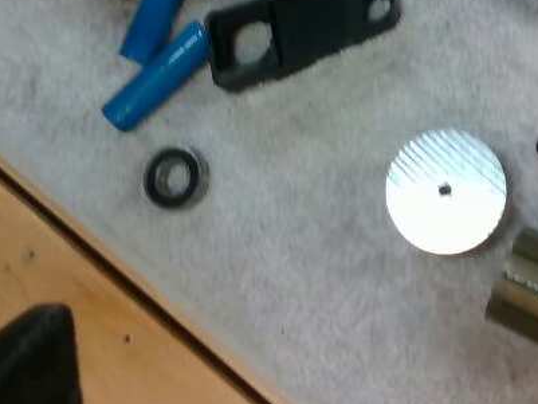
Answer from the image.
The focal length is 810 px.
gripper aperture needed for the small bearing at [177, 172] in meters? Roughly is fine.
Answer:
0.03
